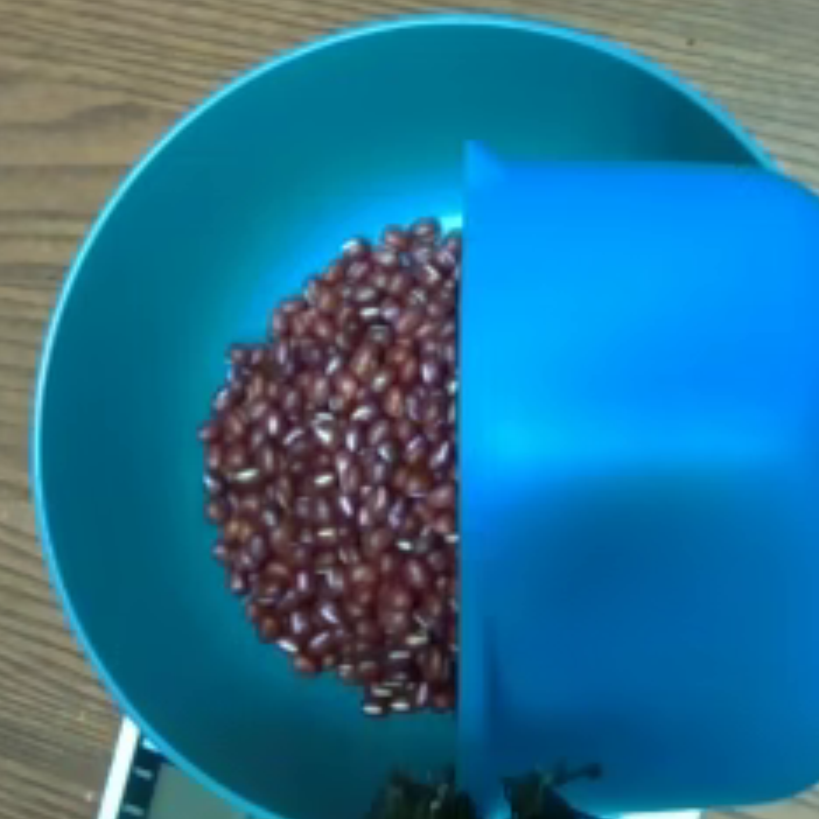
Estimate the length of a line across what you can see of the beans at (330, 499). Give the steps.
True span ≈ 10.1 cm
Endpoints: (328, 669), (333, 260)
Apparent span = √((333 - 328)² + (669 - 260)²) = 409 px
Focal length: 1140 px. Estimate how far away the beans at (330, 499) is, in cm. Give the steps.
Distance = focal length · true span / apparent span = 1140 · 10.1 / 409 = 28.2 cm
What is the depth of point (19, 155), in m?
0.357
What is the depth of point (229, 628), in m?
0.267
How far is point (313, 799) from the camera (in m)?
0.228
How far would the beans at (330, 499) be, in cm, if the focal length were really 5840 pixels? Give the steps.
Distance = focal length · true span / apparent span = 5840 · 10.1 / 409 = 144.2 cm
